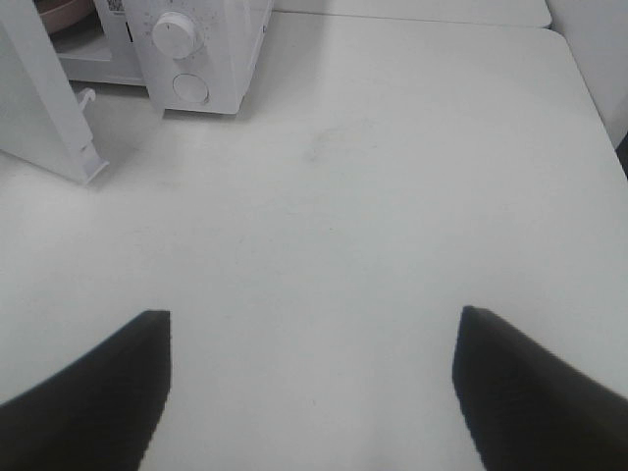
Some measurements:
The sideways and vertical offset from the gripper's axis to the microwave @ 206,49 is 0.092 meters left and 0.055 meters up.
